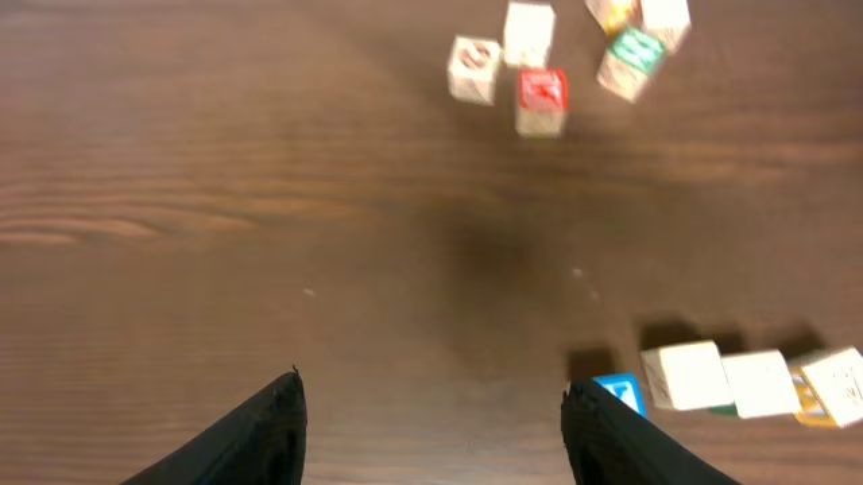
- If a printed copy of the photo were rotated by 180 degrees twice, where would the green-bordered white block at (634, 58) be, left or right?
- Right
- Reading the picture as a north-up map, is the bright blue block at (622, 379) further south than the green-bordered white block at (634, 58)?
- Yes
